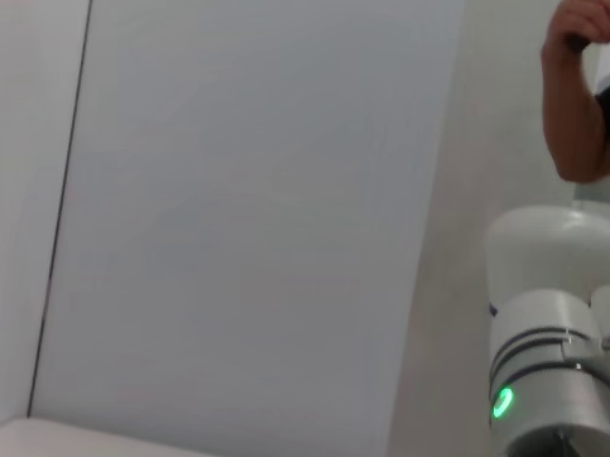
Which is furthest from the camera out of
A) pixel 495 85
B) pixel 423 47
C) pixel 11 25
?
pixel 495 85

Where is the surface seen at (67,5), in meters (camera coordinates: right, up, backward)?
(-0.228, 0.214, -0.735)

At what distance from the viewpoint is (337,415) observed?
2.532 ft

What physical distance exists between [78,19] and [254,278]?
31.1 cm

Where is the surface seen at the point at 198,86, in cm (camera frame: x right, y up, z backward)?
(-10.6, 14.2, -76.3)

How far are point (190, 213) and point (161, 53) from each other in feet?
0.533

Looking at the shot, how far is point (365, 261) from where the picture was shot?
0.760m

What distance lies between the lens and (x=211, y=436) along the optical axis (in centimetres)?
77.3

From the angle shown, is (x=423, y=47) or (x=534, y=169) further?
(x=534, y=169)

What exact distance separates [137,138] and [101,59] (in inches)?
3.39

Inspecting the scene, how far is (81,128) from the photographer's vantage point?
769 mm

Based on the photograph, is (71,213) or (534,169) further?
(534,169)

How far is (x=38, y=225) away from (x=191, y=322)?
7.00 inches

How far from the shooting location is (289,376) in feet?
2.519

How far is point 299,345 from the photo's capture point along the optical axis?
2.512 feet

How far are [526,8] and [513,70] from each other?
0.328 feet

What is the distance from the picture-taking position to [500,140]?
4.220 ft

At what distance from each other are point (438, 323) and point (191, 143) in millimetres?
682

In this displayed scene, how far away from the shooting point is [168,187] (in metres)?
0.767

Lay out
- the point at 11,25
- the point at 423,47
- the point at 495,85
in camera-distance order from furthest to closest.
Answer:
the point at 495,85, the point at 423,47, the point at 11,25

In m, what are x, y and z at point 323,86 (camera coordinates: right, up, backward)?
(0.018, 0.139, -0.756)

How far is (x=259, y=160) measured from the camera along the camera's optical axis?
2.496 feet
